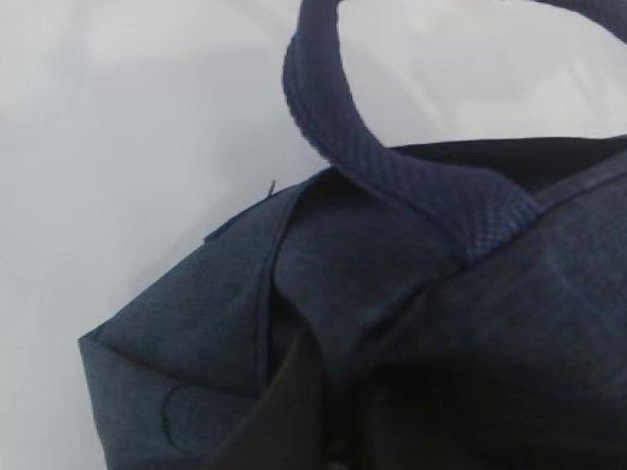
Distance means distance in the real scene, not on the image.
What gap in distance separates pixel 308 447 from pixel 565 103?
419 mm

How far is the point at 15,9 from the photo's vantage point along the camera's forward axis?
12.92 inches

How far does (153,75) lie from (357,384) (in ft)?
0.935

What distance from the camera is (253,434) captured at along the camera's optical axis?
0.082 meters

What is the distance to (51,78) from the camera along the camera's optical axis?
1.042ft

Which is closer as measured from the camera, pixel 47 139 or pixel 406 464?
pixel 406 464

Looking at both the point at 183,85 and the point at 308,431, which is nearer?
the point at 308,431

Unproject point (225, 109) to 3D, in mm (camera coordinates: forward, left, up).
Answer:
(343, 51, 72)

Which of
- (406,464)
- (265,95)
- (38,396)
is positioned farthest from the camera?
(265,95)

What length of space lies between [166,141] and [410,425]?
0.269 metres

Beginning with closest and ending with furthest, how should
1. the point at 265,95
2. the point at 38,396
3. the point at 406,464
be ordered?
the point at 406,464 < the point at 38,396 < the point at 265,95

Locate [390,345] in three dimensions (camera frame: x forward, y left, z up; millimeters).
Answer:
(101, -13, -19)

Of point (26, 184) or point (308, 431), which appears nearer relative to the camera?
point (308, 431)

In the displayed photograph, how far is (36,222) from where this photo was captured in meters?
0.285

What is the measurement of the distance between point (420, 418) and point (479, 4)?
431 mm

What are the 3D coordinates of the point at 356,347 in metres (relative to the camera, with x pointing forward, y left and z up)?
(0.104, -0.007, -0.019)

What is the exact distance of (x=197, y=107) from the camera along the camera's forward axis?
338 millimetres

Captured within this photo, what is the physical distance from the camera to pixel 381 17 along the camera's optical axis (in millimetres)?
411

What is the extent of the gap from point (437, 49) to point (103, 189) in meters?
0.248

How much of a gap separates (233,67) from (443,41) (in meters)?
0.159

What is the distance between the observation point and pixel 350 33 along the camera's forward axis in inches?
15.57

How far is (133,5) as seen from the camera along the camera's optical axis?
1.160 ft

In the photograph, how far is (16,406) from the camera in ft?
0.827
